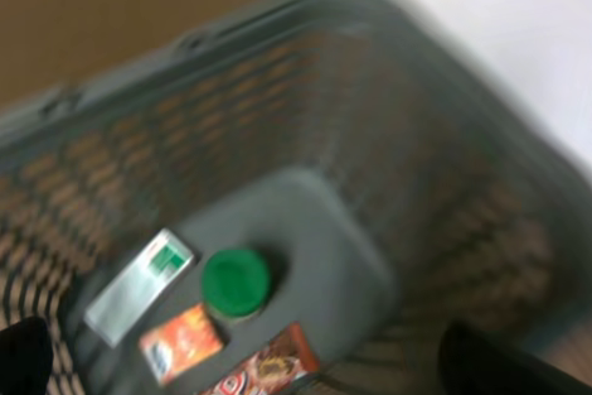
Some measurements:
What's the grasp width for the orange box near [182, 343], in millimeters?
About 51 millimeters, judging by the image.

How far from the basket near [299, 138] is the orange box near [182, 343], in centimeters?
I'd say 26.5 centimeters.

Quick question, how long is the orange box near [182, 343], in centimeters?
7.9 centimeters end to end.

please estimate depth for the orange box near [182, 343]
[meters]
Roughly 0.437 meters.

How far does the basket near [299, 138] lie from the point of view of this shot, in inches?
Approximately 19.0 inches.

